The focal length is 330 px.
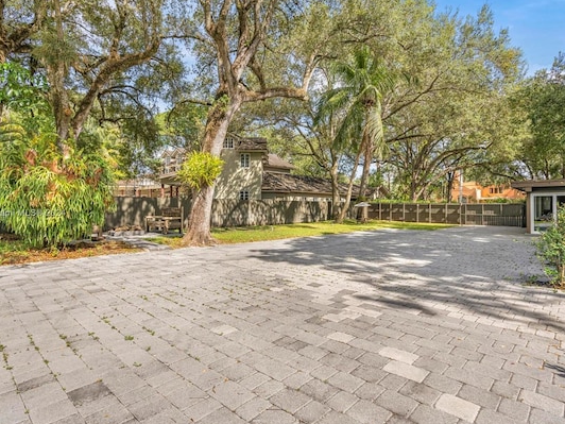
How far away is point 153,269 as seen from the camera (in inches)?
266

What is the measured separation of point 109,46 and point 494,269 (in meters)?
14.0

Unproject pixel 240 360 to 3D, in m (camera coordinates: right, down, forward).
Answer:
(-0.37, 1.31, 2.87)

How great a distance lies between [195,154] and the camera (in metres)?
10.3

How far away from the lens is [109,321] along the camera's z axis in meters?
3.75

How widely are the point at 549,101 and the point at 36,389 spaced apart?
68.8 ft

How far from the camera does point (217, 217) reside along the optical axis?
17977 mm

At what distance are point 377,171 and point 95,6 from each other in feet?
110

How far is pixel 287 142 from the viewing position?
2508cm

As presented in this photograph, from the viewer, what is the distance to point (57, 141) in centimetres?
904

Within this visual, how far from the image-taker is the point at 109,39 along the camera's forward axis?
38.2ft

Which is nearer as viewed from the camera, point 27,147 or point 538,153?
point 27,147

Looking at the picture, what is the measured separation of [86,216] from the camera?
26.2 feet

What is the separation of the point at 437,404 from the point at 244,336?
6.02ft

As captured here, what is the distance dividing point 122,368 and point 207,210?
836 cm

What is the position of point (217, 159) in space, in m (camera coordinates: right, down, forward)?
(-2.11, -1.66, 10.46)

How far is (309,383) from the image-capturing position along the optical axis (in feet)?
8.31

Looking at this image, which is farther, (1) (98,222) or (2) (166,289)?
(1) (98,222)

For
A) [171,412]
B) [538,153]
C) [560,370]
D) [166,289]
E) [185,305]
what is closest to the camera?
[171,412]

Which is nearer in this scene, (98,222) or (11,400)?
(11,400)

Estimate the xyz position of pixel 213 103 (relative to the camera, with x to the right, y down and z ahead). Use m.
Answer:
(-2.30, -3.60, 10.89)

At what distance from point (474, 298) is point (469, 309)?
0.68 meters

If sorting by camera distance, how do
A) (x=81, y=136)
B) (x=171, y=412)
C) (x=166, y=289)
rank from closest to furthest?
(x=171, y=412)
(x=166, y=289)
(x=81, y=136)
